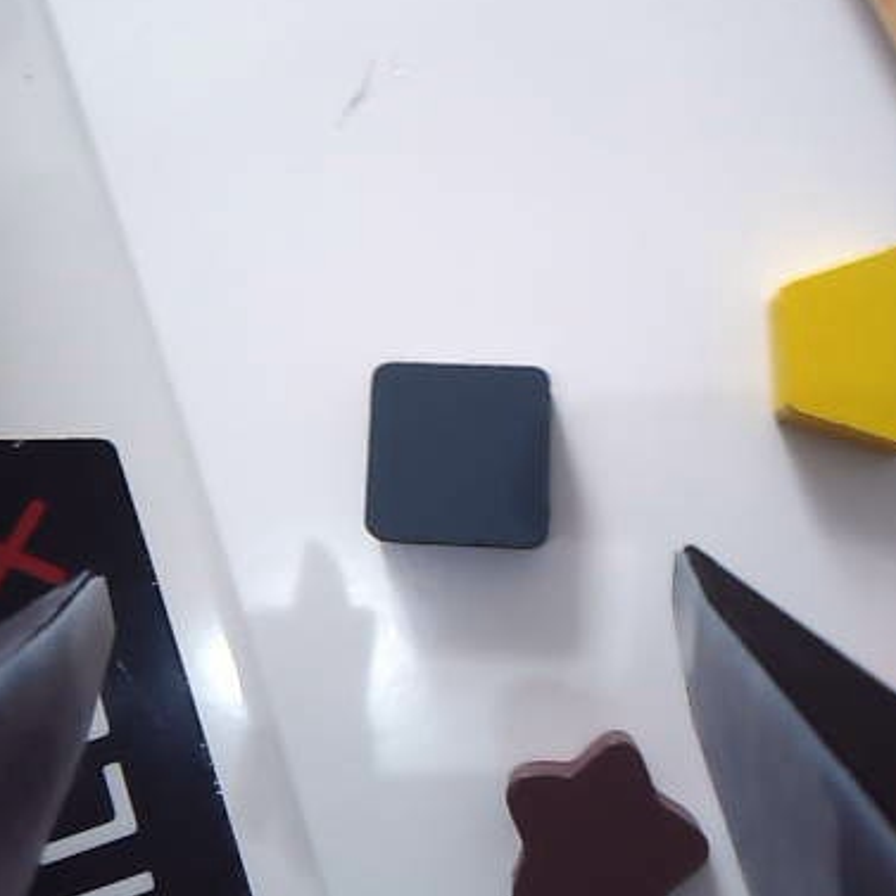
Which would survive longer if the image were gradually cropped from the right: the cube at (455, 431) or the yellow pentagon? Return JSON.
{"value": "the cube"}
In a horizontally flipped copy of this photo, which side of the cube at (455, 431) would the yellow pentagon be on: right or left? Return JSON.
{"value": "left"}
